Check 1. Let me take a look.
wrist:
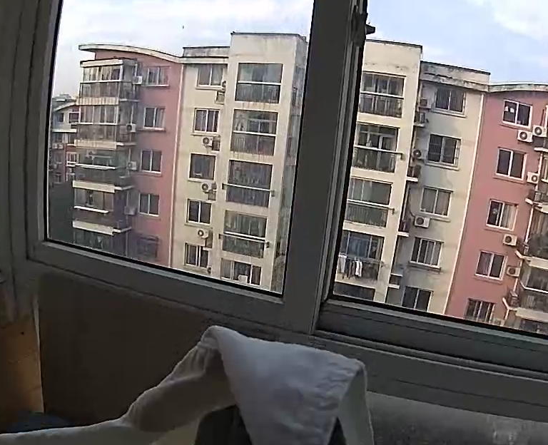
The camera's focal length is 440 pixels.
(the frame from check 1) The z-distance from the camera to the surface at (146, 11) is 0.757 m.
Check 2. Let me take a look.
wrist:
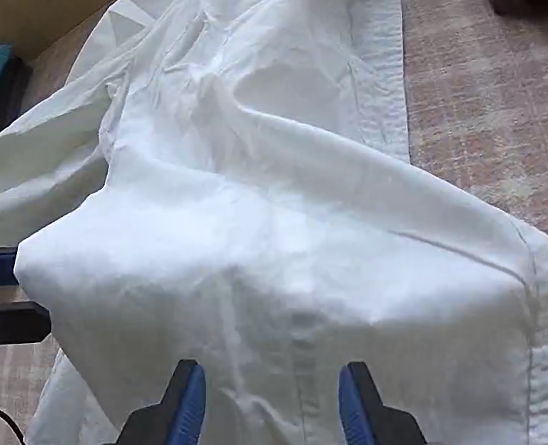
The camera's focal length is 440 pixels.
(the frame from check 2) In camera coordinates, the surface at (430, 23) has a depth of 0.274 m.
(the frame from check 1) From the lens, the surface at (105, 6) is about 0.782 m away.
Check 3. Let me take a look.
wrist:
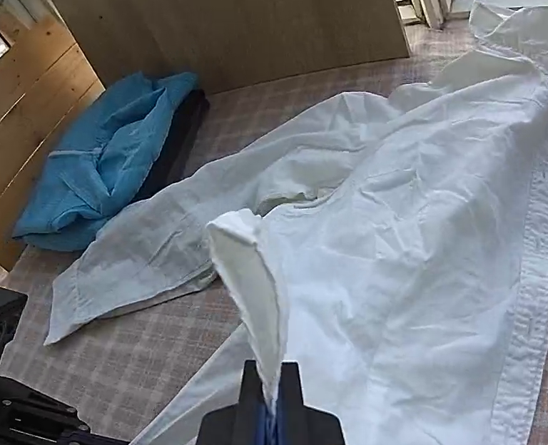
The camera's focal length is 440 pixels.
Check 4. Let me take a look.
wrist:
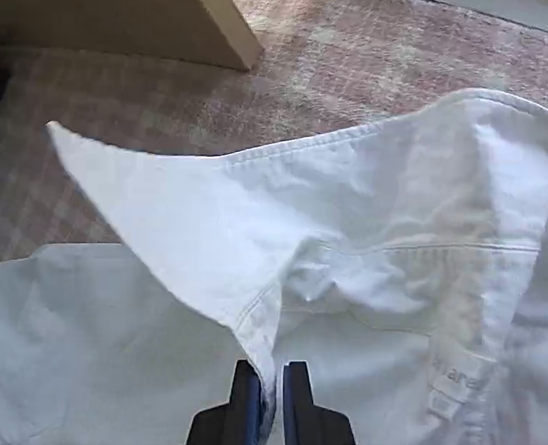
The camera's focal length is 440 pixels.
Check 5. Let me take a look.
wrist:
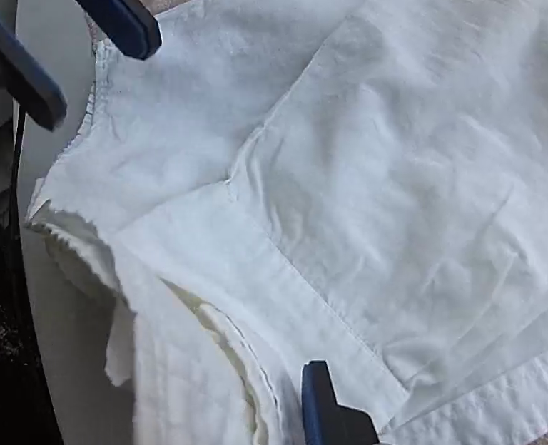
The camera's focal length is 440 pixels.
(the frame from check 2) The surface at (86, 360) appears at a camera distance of 0.171 m.
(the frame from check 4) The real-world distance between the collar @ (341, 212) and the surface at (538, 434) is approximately 0.108 m.
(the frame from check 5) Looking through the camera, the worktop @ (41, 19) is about 0.306 m away.
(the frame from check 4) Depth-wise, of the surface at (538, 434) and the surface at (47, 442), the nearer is the surface at (538, 434).
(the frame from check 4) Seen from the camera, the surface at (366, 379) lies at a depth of 0.155 m.
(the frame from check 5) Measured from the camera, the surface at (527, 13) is 0.145 m away.
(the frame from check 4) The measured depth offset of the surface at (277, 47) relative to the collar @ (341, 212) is 0.075 m.
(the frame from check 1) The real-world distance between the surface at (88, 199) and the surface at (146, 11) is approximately 0.402 m.
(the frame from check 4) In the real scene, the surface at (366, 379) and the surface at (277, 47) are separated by 0.178 m, point to point.
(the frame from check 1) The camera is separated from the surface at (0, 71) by 0.799 m.
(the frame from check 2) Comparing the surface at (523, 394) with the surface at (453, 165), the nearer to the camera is the surface at (523, 394).
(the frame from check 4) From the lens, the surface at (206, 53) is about 0.239 m away.
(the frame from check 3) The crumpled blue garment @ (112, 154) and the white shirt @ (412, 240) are 0.405 m apart.
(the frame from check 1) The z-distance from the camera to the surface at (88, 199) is 0.863 m.
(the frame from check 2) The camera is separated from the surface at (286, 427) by 0.170 m.
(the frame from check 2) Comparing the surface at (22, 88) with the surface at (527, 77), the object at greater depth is the surface at (22, 88).
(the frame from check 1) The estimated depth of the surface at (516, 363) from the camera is 0.643 m.
